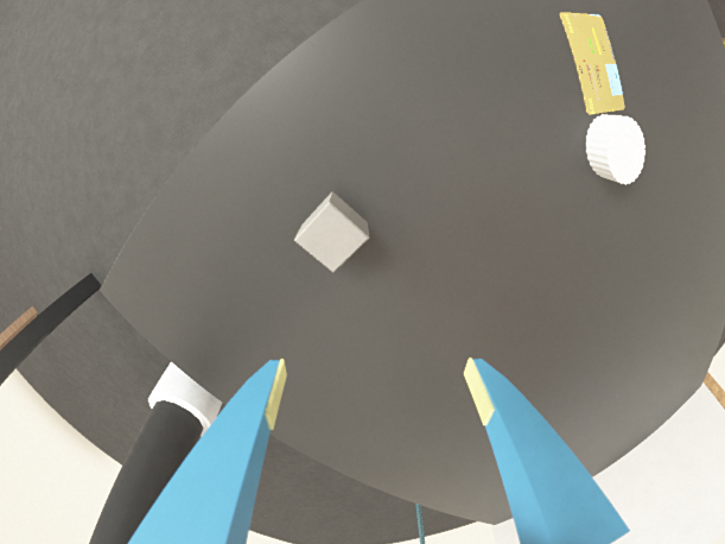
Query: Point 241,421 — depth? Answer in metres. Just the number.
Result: 0.074
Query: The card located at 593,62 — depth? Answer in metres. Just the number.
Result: 0.142
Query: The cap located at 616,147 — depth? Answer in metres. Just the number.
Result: 0.152
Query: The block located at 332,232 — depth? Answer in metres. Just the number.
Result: 0.172
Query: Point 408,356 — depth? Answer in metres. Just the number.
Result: 0.263
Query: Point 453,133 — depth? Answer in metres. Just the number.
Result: 0.176
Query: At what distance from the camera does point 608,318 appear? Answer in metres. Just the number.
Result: 0.259
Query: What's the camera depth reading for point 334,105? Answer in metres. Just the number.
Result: 0.167
